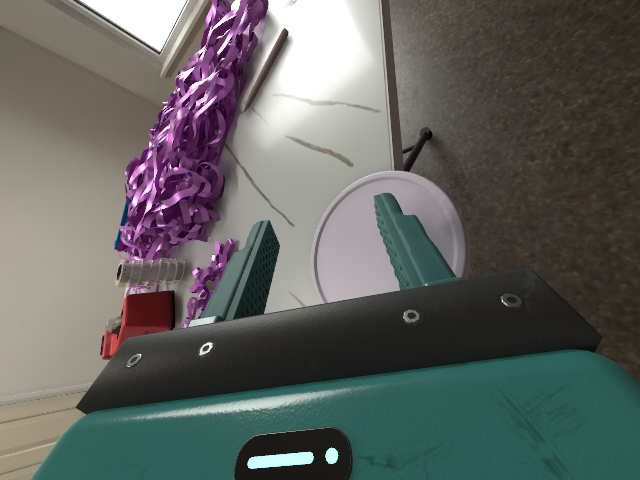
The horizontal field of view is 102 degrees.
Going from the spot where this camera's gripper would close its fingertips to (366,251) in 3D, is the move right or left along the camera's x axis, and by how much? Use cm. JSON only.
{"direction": "right", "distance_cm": 3.2}

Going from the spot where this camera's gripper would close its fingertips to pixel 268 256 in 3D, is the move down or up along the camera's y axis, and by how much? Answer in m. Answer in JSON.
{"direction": "down", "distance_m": 0.019}

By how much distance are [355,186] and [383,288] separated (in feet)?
0.277

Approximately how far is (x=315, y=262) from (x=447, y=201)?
114mm

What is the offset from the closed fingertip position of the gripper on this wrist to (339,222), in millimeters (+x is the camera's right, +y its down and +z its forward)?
(14, -4, 63)

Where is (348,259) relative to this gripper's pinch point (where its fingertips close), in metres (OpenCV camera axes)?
(0.020, 0.026, 0.049)

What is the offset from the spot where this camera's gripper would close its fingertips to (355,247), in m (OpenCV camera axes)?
(0.025, 0.016, 0.047)

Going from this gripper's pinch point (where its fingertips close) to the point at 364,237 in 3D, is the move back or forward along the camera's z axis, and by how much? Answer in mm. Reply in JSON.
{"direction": "forward", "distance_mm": 43}

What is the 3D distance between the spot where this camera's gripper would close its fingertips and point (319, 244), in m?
0.075

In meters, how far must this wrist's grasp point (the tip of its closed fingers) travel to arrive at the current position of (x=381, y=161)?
0.089

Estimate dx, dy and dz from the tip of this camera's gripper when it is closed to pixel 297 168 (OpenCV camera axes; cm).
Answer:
(-2.7, -6.7, 12.9)

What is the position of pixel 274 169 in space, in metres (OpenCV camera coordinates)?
(-0.055, -0.085, 0.312)

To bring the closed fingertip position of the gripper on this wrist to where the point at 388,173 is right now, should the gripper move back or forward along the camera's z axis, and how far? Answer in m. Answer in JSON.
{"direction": "forward", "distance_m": 0.037}

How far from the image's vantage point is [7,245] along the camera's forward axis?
6.504 ft

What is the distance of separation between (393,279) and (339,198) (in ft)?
0.273

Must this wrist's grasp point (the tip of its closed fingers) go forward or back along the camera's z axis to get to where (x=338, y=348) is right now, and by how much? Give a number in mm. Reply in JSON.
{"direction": "back", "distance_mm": 97}

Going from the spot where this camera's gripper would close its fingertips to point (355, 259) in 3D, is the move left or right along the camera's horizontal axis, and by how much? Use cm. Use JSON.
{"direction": "right", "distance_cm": 2.5}

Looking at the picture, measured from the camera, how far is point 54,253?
2163mm

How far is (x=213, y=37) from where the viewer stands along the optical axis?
0.424 meters

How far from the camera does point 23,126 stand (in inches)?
84.86
